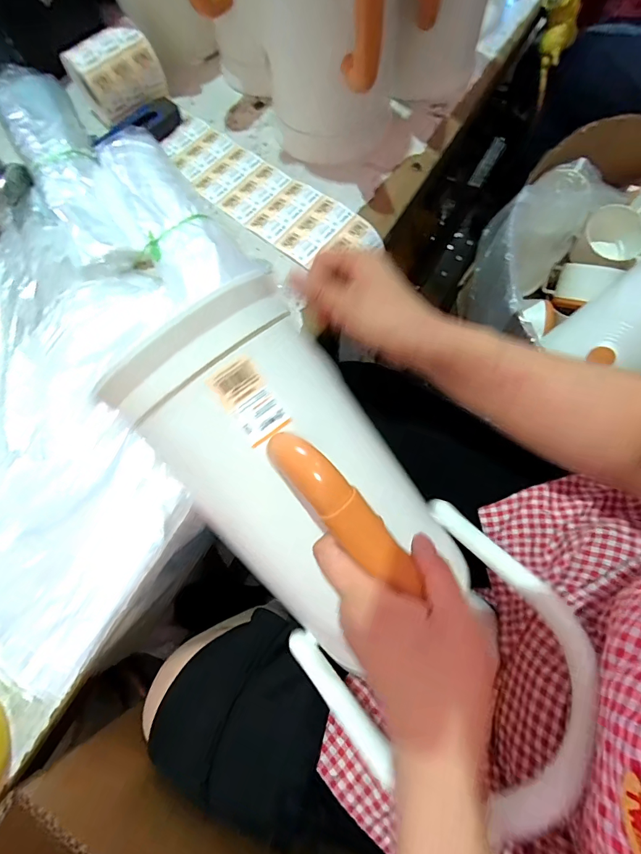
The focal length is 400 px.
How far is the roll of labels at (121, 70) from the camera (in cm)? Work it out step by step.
Endpoints: (93, 34), (135, 110)
Physical size ≈ 12.6 cm
Apparent size = √((135 - 93)² + (110 - 34)²) = 87 px
Distance from the camera = focal length · physical size / apparent size = 400 · 12.6 / 87 = 57.9 cm
